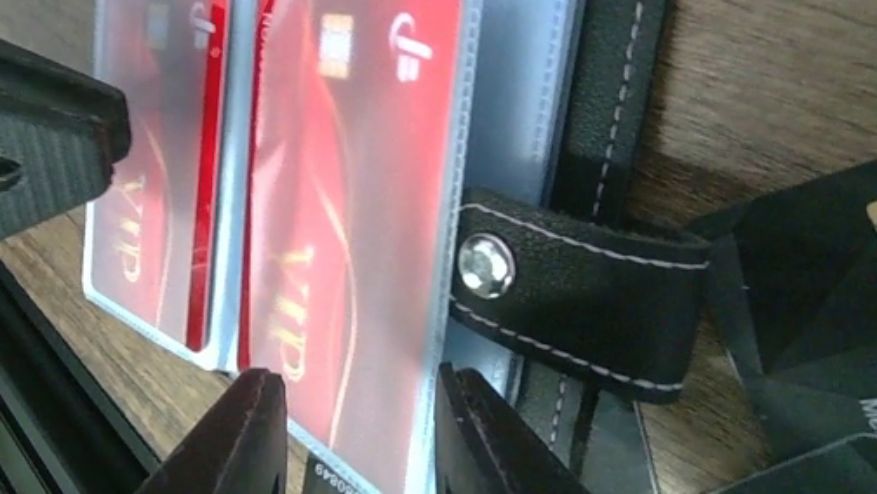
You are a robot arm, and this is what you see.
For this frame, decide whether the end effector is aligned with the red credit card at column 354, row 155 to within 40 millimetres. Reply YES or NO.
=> YES
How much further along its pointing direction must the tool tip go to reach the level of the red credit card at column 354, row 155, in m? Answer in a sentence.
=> Along the tool axis, the red credit card at column 354, row 155 sits beyond the tool tip by 0.035 metres.
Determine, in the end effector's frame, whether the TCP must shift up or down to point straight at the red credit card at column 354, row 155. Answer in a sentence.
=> To aim directly at the red credit card at column 354, row 155, the end effector must shift, in its own frame, up.
